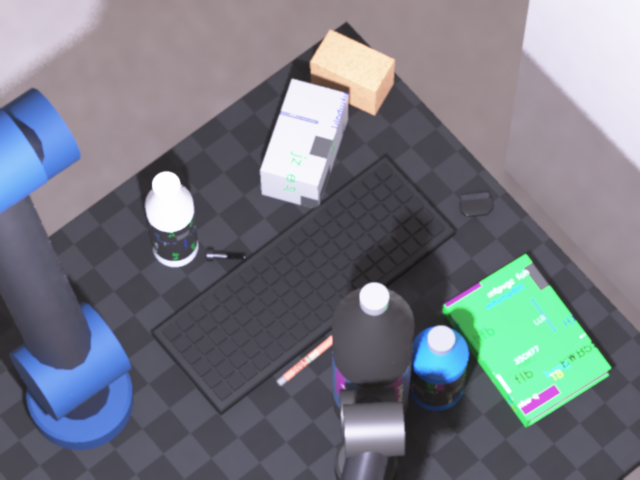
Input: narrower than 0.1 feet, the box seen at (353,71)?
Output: no
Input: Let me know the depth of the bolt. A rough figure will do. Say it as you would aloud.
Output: nine feet
